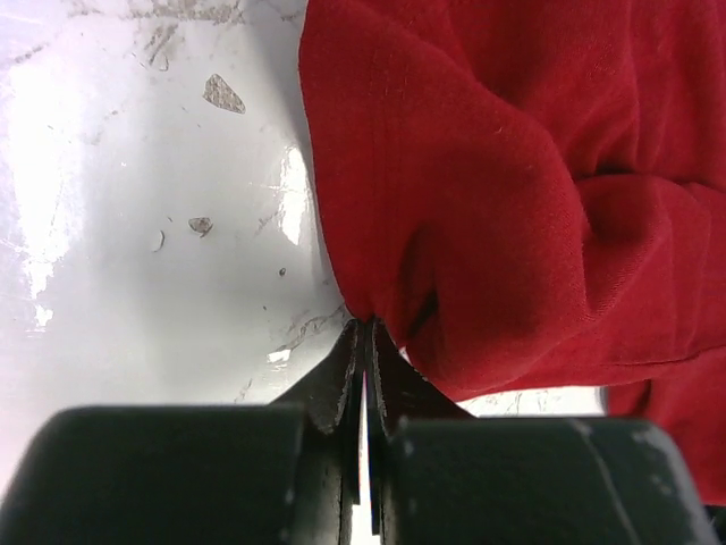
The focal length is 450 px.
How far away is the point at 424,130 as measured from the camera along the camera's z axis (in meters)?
0.112

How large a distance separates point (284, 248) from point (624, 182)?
0.118m

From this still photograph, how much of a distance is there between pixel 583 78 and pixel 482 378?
95 millimetres

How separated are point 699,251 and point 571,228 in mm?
121

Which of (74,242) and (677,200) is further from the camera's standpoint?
(677,200)

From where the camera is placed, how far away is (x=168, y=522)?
2.9 cm

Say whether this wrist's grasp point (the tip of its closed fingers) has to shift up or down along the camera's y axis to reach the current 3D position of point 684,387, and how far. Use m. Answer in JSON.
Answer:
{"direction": "down", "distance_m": 0.039}

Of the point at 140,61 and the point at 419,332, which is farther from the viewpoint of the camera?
the point at 419,332

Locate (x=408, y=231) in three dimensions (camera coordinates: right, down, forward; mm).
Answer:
(12, -13, 132)

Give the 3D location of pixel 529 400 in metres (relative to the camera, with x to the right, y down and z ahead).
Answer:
(0.077, 0.060, 0.212)

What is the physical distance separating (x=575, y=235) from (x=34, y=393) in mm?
147

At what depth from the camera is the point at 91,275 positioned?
111mm

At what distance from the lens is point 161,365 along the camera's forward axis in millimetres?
128

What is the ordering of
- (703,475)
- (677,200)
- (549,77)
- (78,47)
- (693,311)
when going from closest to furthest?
(78,47) → (549,77) → (677,200) → (693,311) → (703,475)

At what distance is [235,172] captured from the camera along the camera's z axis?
118mm

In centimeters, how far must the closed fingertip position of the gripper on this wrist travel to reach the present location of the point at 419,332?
1.8

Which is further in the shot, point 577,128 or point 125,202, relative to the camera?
point 577,128

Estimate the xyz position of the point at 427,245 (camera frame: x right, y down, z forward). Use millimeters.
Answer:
(17, -8, 132)

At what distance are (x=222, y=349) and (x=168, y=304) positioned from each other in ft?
0.071

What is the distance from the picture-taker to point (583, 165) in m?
0.156

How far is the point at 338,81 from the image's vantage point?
0.364ft

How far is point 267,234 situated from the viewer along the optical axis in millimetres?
128

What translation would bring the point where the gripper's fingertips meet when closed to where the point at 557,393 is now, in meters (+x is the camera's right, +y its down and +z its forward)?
(0.095, 0.041, 0.070)

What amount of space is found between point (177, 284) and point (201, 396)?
0.126 feet

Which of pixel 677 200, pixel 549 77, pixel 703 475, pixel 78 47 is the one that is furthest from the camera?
pixel 703 475

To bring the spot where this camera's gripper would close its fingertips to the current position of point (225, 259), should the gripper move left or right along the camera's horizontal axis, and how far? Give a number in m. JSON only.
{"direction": "left", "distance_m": 0.039}

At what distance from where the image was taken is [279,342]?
14.2cm
